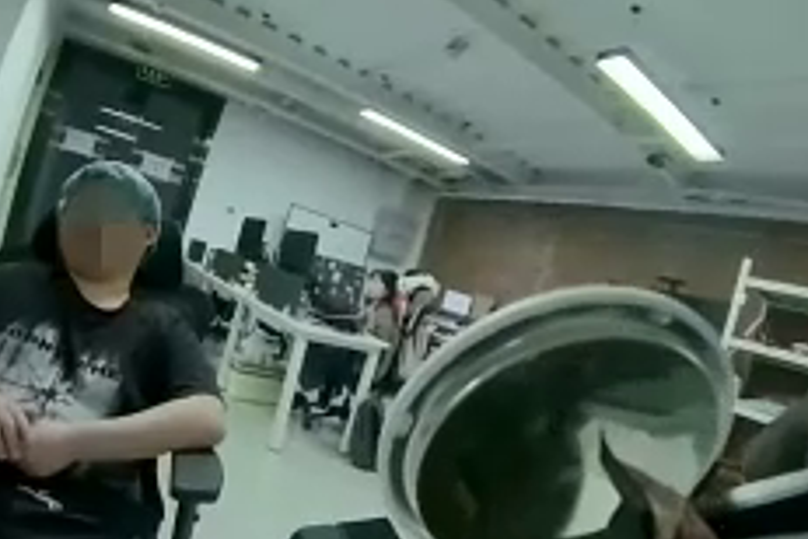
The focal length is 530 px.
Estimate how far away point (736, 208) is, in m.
3.90
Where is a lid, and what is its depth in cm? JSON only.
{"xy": [491, 467], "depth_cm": 17.7}
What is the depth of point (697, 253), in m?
4.06
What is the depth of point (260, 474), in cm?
257.6
